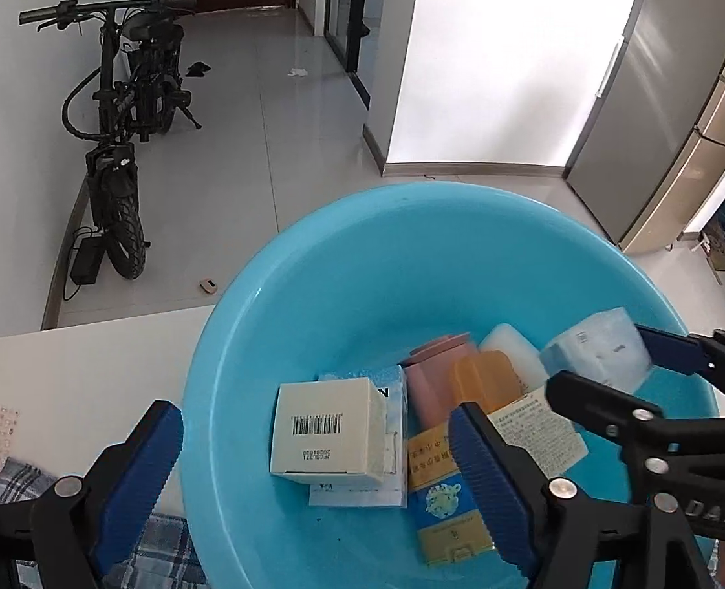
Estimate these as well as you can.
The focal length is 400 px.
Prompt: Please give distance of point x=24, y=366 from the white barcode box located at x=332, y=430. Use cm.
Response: 27.8 cm

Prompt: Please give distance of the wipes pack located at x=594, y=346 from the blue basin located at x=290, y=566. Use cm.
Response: 16.5 cm

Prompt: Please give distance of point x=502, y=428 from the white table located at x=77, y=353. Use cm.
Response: 32.2 cm

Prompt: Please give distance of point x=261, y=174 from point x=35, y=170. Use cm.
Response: 88.0 cm

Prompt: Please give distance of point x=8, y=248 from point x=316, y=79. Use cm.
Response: 189.4 cm

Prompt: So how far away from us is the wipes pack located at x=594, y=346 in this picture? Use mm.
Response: 155 mm

